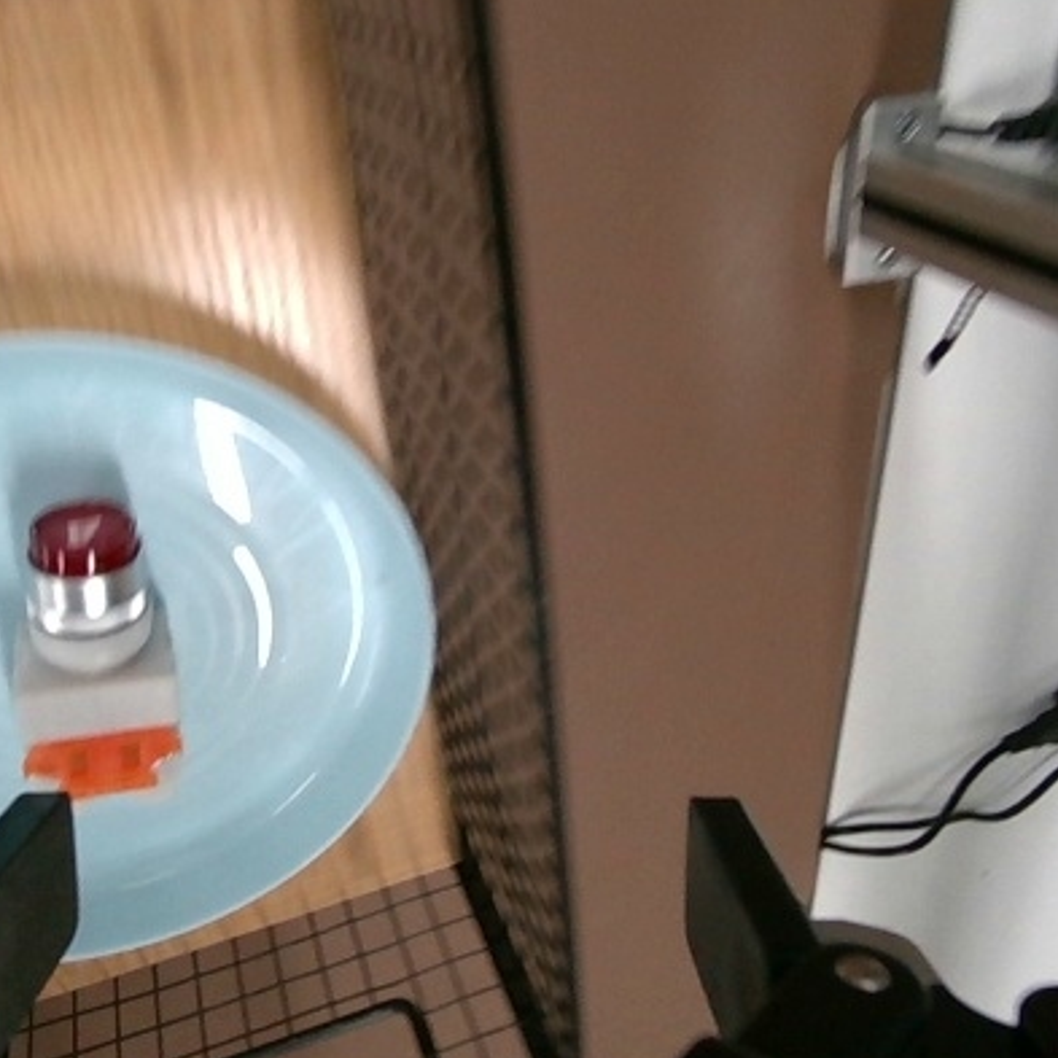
In this wrist photo, which way must the red button be shifted sideways to sit at the horizontal centre? -> right
Is the red button less broad than 40 mm? Yes or no? -> yes
